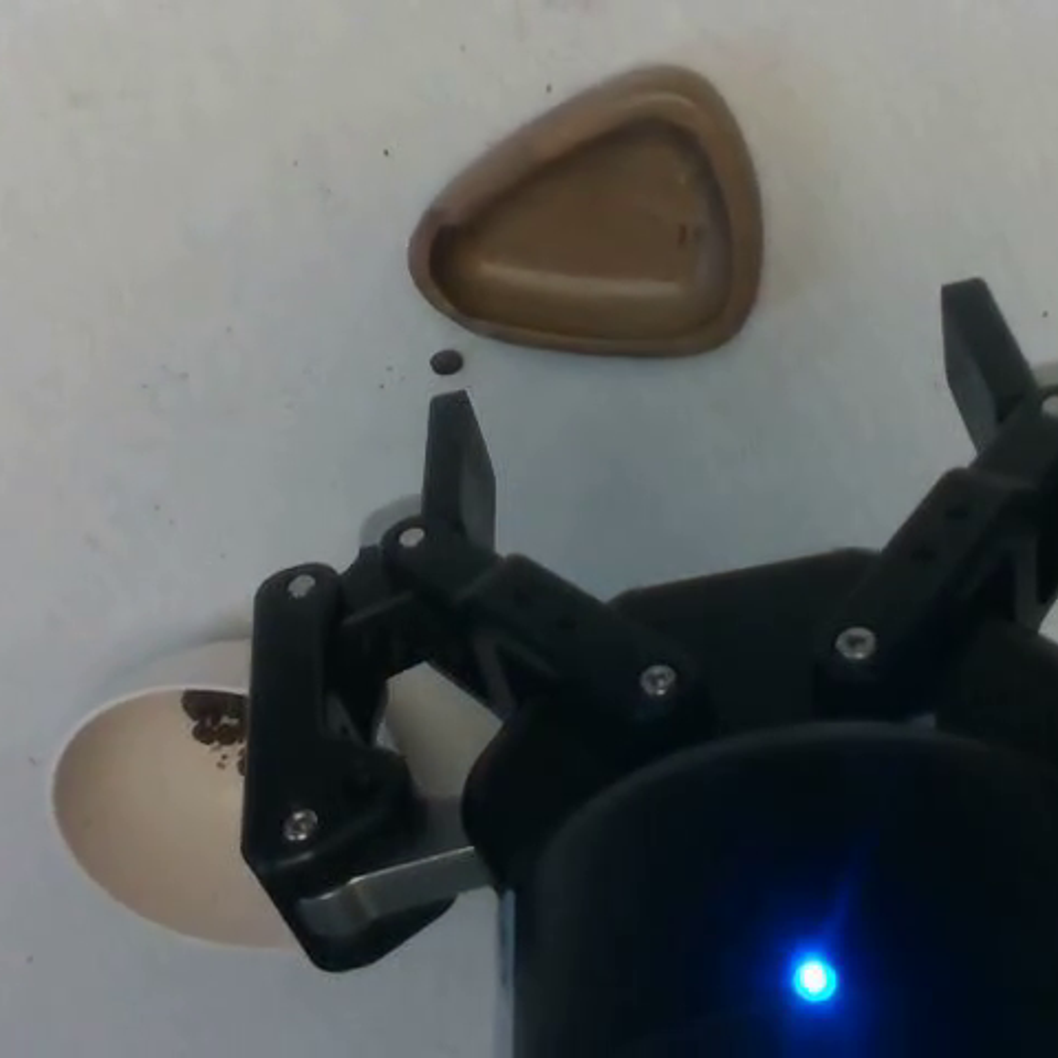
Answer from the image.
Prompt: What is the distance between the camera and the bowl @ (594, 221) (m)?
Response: 0.370 metres

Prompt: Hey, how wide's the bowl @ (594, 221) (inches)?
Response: 3.5 inches

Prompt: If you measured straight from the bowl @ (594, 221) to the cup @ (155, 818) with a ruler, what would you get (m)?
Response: 0.263 metres

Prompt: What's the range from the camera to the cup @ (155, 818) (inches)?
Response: 18.9 inches

